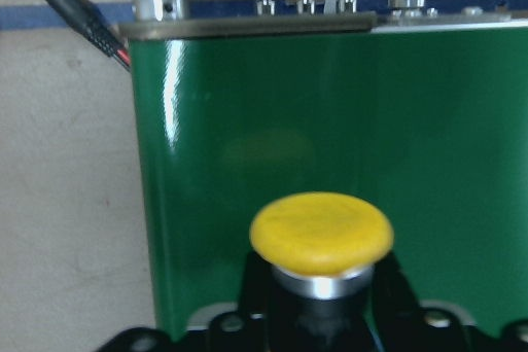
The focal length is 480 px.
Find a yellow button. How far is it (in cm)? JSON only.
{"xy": [328, 235], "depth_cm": 14.0}
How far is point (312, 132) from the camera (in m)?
0.160
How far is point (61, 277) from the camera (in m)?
0.225
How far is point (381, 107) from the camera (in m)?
0.165
